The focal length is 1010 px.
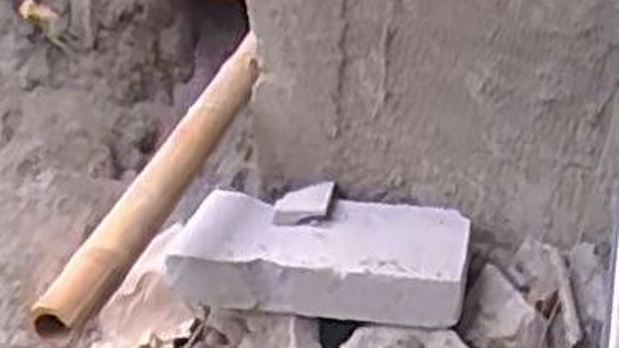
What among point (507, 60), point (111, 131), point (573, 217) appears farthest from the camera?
point (111, 131)

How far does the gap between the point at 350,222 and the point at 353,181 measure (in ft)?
0.289

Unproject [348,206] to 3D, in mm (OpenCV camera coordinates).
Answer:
(54, 44, 1392)

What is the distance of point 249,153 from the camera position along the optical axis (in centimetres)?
160.4

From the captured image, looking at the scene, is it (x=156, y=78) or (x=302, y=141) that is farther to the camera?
(x=156, y=78)

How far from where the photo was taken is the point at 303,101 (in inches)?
54.12

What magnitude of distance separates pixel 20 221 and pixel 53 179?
0.234ft

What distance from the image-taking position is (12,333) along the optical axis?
141.2 centimetres

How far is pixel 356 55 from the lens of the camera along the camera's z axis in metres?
1.300

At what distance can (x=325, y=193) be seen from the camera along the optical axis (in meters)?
1.429

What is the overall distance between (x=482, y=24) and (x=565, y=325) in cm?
39.8

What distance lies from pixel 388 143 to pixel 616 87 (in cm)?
31.8

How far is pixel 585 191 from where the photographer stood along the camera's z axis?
1332 mm

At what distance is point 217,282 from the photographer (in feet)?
4.297

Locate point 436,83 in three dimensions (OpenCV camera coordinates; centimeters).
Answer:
(16.1, -11.5, 128.6)

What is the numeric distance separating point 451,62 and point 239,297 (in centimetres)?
39.8

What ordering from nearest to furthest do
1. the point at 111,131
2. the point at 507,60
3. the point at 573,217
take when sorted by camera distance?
the point at 507,60 → the point at 573,217 → the point at 111,131

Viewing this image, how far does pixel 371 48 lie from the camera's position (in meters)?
1.288

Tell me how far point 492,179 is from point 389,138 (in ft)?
0.488

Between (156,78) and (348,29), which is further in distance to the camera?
(156,78)

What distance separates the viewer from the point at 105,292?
108.7 cm

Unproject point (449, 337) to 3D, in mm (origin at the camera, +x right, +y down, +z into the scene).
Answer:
(175, 204, 1263)

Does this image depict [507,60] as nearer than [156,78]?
Yes
